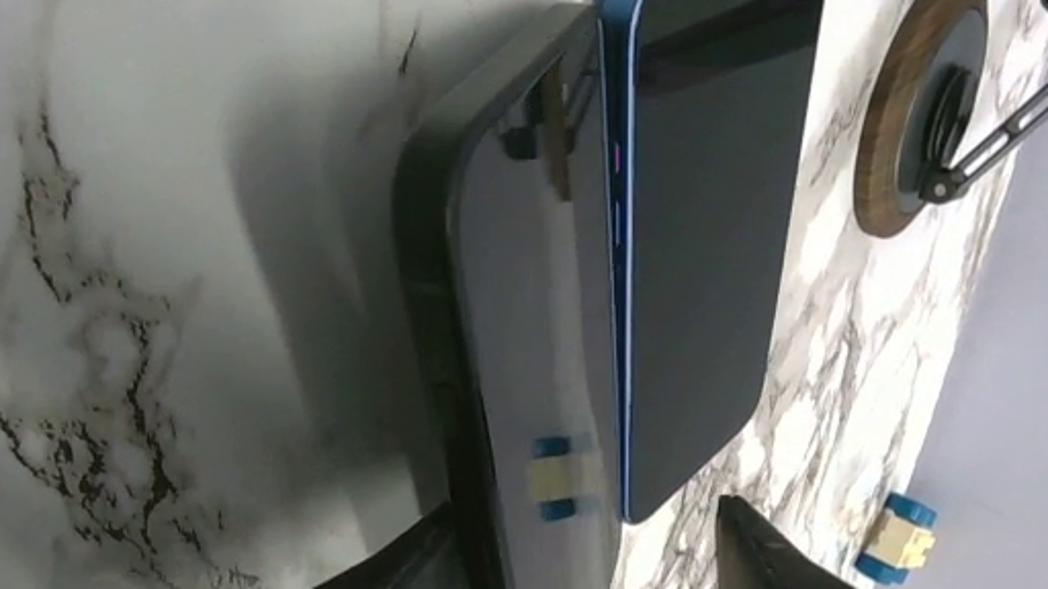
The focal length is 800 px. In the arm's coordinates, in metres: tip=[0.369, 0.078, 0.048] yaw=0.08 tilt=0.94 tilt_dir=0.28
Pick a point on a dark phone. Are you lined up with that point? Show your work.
Dark phone: at (510, 322)
Where the gripper would land, going straight down: (565, 494)
Offset right in the picture: about -0.011 m
Offset up in the picture: about 0.048 m
Picture right, in the arm's axes = (cos(yaw), sin(yaw)) = (cos(0.08), sin(0.08)) = (0.997, 0.080)
Picture up, in the arm's axes = (-sin(yaw), cos(yaw)) = (-0.080, 0.997)
Move = offset right * picture right + offset up * picture up = -0.011 * (0.997, 0.080) + 0.048 * (-0.080, 0.997) = (-0.015, 0.047) m
New position = tip + move = (0.369, 0.078) + (-0.015, 0.047) = (0.354, 0.125) m
Length of the move = sqrt((-0.015)^2 + 0.047^2) = 0.049 m
Lined up (within 0.02 m)? 0.049 >= 0.02, so no
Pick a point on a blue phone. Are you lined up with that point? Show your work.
Blue phone: at (703, 197)
Where the gripper would land, going straight down: (565, 494)
Offset right in the picture: about 0.067 m
Offset up in the picture: about 0.031 m
Picture right, in the arm's axes = (cos(yaw), sin(yaw)) = (cos(0.08), sin(0.08)) = (0.997, 0.080)
Picture up, in the arm's axes = (-sin(yaw), cos(yaw)) = (-0.080, 0.997)
Move = offset right * picture right + offset up * picture up = 0.067 * (0.997, 0.080) + 0.031 * (-0.080, 0.997) = (0.064, 0.036) m
New position = tip + move = (0.369, 0.078) + (0.064, 0.036) = (0.433, 0.114) m
Length of the move = sqrt(0.064^2 + 0.036^2) = 0.073 m
Lined up (within 0.02 m)? 0.073 >= 0.02, so no
